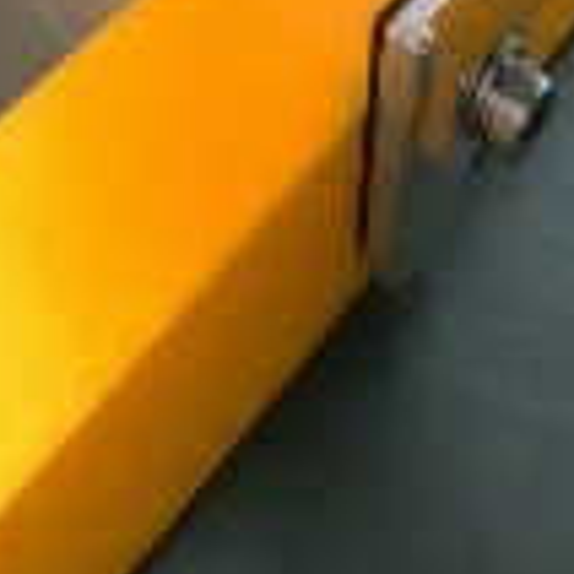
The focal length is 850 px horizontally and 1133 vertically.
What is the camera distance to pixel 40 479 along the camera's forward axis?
9.5cm

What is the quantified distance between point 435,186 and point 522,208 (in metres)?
0.046

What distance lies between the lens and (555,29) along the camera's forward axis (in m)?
0.170

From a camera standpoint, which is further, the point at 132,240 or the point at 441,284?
the point at 441,284

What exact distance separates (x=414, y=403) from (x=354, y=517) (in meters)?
0.019

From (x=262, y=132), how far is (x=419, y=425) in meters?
0.051

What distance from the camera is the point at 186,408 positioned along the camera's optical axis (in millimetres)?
114

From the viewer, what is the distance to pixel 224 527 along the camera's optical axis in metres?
0.134

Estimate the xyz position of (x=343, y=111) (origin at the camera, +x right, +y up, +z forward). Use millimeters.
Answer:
(8, 18, 117)

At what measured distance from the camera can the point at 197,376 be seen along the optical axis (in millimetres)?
112

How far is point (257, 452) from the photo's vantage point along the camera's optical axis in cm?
14.0

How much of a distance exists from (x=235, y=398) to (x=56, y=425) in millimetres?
34

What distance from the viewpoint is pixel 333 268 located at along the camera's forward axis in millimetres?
131

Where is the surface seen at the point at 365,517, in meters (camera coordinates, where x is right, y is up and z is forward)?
(0.013, -0.028, 0.136)

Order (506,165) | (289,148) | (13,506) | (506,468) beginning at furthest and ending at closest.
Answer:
(506,165), (506,468), (289,148), (13,506)

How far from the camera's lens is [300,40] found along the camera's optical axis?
0.123m

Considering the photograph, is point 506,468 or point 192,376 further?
point 506,468

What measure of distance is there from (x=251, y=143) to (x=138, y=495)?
0.039 meters

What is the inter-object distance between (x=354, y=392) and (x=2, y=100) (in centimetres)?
8.4

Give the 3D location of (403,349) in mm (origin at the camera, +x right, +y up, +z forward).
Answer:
(20, -8, 150)

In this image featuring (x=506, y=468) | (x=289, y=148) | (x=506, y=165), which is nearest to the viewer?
(x=289, y=148)

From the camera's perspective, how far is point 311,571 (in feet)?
0.433
